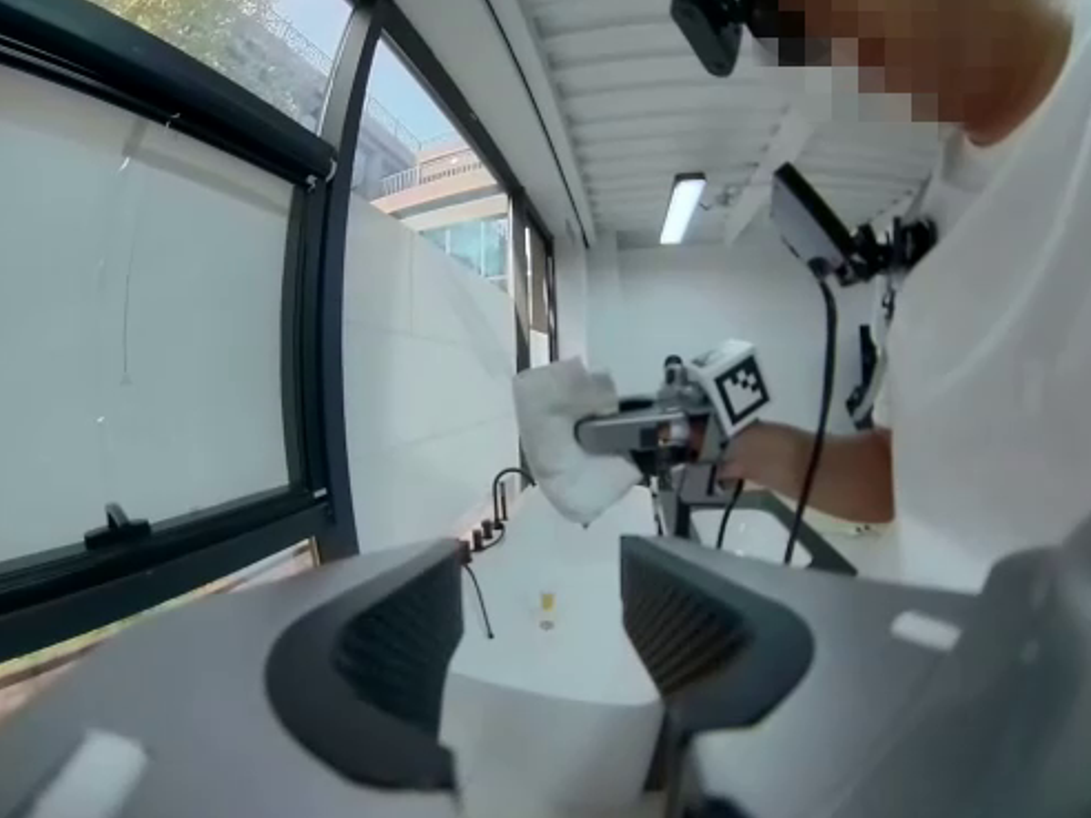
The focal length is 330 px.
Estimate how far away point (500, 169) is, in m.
1.684
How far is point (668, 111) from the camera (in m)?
1.429
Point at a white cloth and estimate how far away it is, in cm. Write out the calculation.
Position in the image: (553, 395)
Edge pixels: (553, 365), (597, 516)
Span in pixels = sqrt((597 - 553)**2 + (516 - 365)**2) = 157 px
Physical span ~ 14.8 cm
Distance = focal length * physical span / span in pixels = 330 * 14.8 / 157 = 31.1 cm
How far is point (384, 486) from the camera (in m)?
0.849
